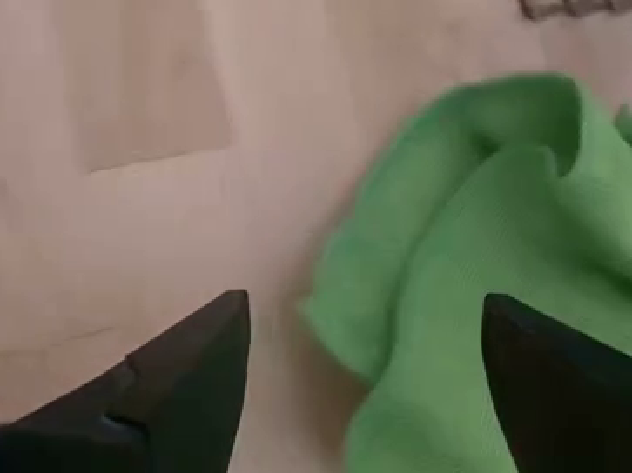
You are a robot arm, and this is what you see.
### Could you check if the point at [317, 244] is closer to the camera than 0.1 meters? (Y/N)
N.

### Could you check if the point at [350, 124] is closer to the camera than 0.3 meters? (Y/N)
Y.

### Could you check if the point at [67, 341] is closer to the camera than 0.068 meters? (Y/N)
N.

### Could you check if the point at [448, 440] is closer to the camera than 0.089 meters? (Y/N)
N.

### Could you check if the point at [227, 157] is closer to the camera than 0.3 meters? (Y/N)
Y.

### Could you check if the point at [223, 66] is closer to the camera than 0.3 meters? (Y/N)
Y.

